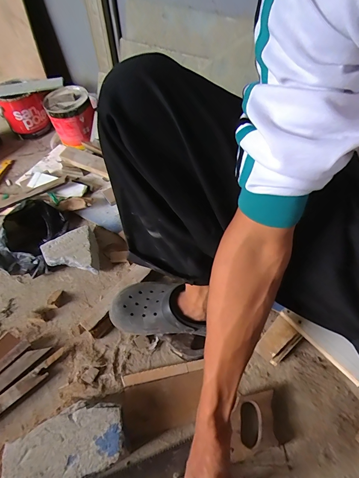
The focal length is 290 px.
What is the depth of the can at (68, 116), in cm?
101.2
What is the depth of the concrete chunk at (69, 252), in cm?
75.3
